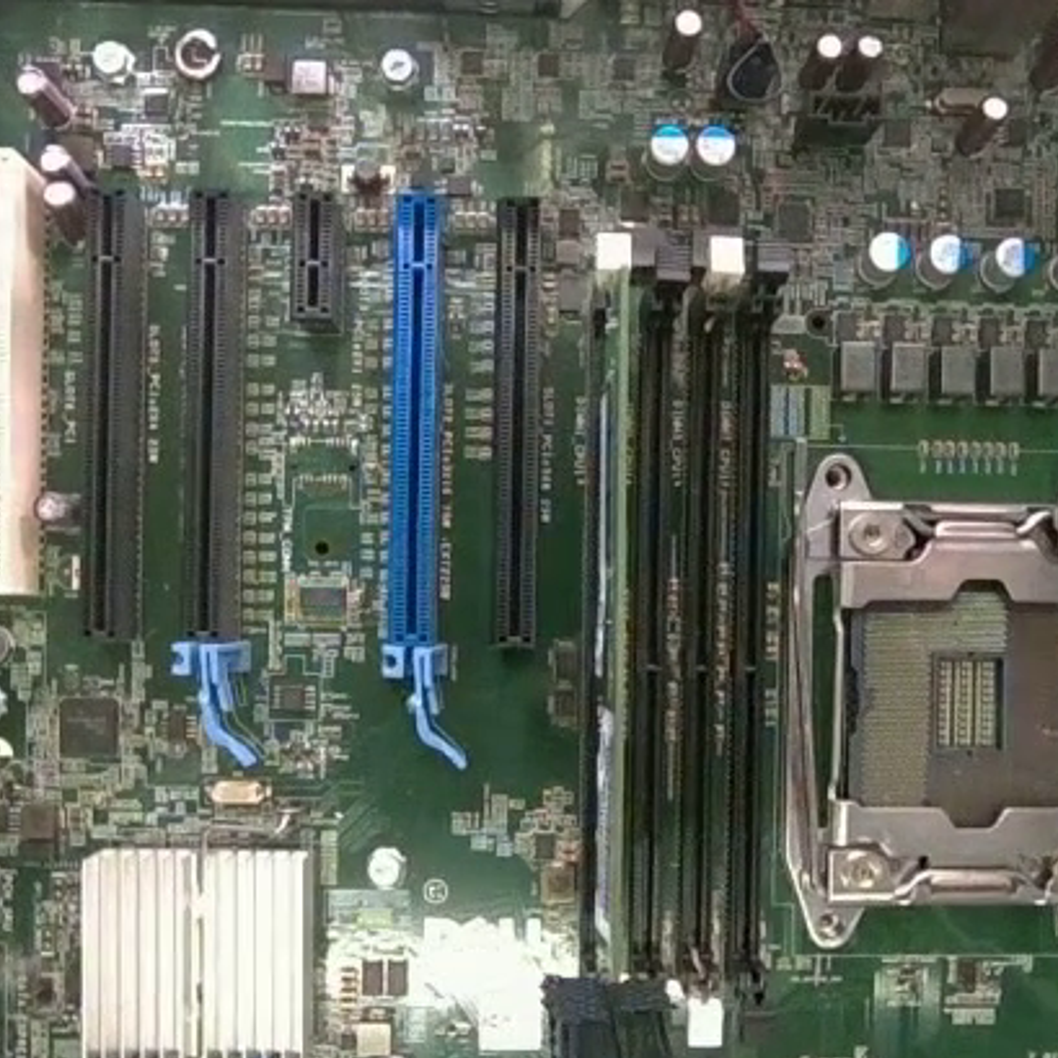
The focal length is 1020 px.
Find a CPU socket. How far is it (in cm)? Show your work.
Position in the image: (968, 712)
Endpoints: (976, 900), (980, 504)
Size in the image = sqrt((980 - 976)^2 + (900 - 504)^2) = 396 px
True size: about 8.3 cm
Distance = focal length * true size / size in the image = 1020 * 8.3 / 396 = 21.4 cm
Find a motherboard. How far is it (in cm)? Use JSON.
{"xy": [710, 503], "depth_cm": 21.2}
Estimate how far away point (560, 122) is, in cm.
21.3
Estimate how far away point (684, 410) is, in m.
0.213
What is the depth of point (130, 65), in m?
0.209
